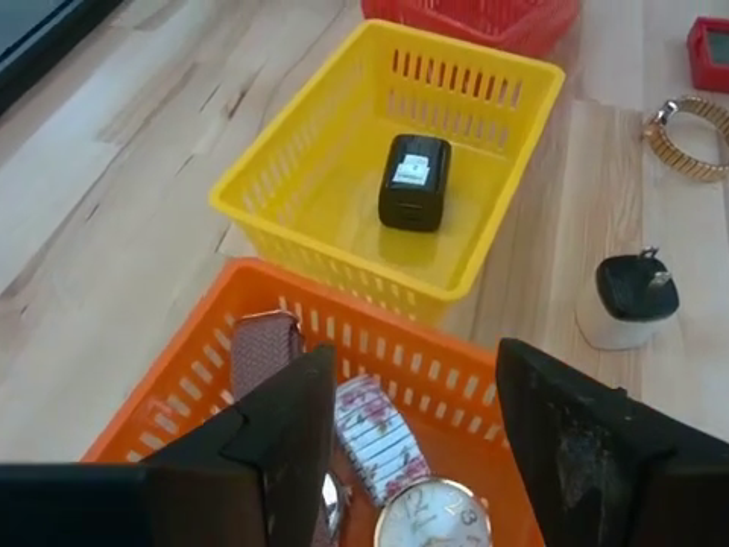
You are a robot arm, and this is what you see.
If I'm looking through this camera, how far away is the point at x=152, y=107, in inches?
12.9 in.
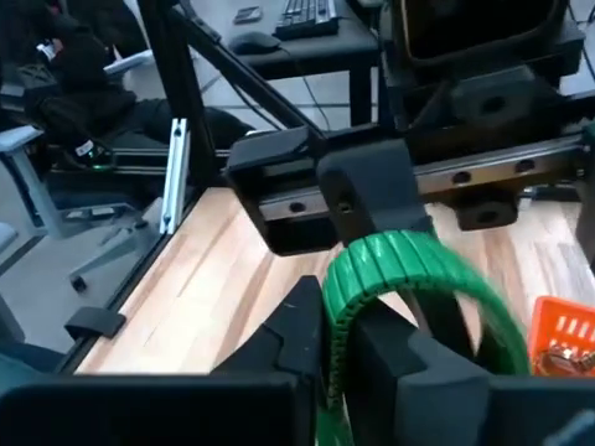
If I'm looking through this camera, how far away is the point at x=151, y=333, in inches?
15.3 in.
